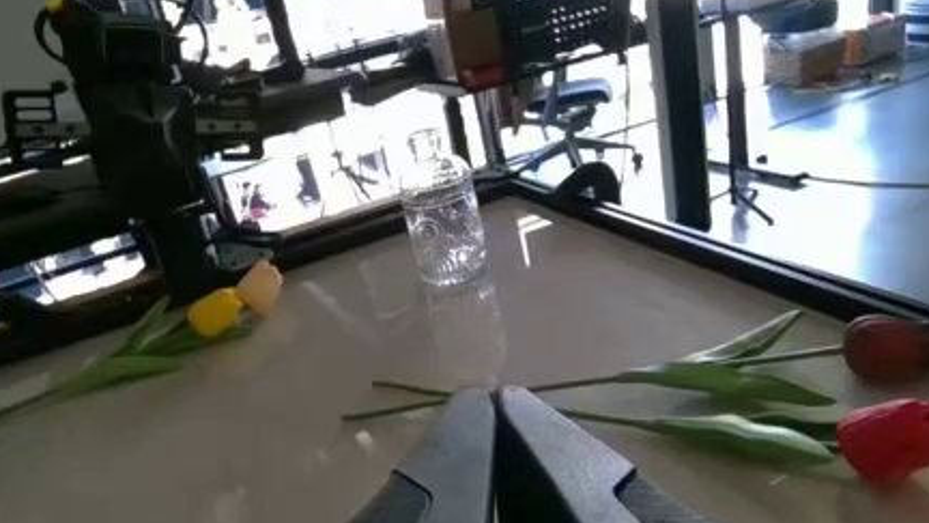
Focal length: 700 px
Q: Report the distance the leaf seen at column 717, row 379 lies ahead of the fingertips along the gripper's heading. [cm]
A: Around 23.8 centimeters forward.
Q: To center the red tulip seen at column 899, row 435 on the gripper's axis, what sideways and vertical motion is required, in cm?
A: Move the gripper 17.6 centimeters right and 9.5 centimeters down.
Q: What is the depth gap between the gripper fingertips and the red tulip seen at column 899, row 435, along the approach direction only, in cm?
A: I'd say 14.5 centimeters.
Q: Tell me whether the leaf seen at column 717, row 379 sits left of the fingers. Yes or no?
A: no
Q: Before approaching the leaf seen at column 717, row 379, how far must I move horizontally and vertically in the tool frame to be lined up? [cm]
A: To center the leaf seen at column 717, row 379 on the tool axis, the gripper moves 14.0 centimeters right and 11.8 centimeters down.
